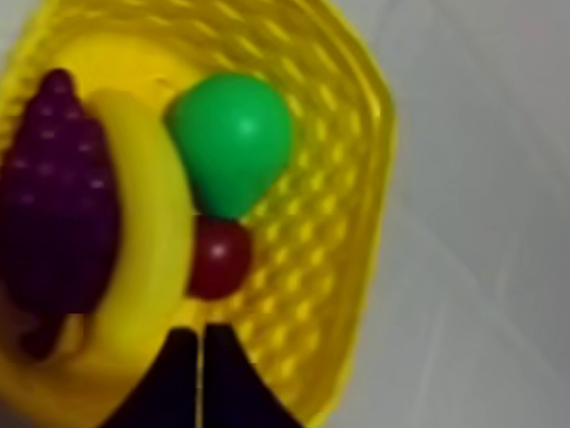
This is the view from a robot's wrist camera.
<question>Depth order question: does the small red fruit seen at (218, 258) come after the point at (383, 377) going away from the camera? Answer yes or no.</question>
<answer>no</answer>
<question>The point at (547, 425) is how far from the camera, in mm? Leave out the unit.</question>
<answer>550</answer>
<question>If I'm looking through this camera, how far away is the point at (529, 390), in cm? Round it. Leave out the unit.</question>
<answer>53</answer>
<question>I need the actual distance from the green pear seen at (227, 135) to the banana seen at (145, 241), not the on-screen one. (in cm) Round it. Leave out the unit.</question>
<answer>7</answer>
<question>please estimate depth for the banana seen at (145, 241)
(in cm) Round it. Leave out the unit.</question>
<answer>26</answer>
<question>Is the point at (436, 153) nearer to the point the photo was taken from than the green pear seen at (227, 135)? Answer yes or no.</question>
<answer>no</answer>
